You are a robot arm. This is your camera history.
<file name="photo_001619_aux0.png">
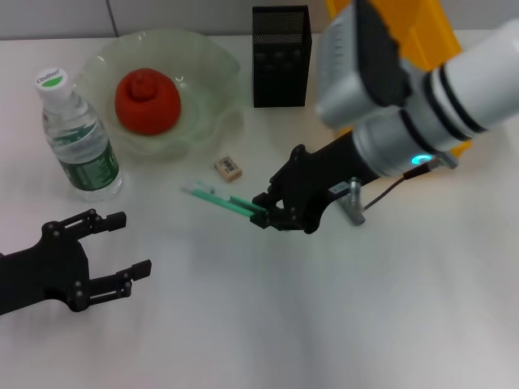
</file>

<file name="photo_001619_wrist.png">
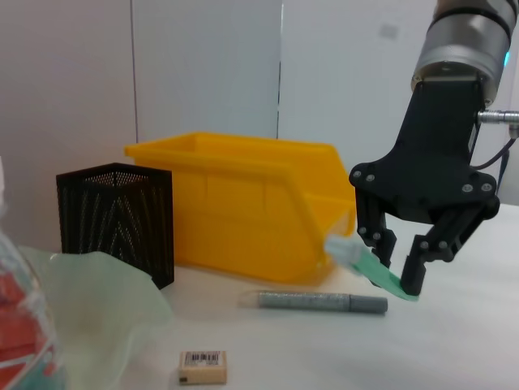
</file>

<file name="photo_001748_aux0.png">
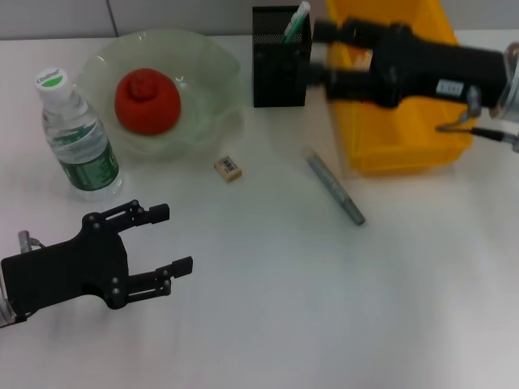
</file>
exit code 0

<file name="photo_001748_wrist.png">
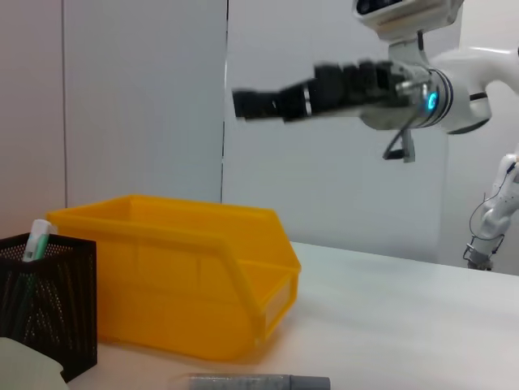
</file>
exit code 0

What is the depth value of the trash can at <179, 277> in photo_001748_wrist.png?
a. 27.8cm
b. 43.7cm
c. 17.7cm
b
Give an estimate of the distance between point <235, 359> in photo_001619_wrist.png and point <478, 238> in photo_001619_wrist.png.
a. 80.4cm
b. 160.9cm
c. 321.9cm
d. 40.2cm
d
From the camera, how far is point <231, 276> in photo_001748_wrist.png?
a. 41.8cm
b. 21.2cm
a
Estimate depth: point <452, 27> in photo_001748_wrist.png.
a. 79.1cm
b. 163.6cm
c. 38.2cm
a
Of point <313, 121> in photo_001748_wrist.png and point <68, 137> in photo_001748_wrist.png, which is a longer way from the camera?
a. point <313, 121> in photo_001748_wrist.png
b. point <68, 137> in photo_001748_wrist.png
a
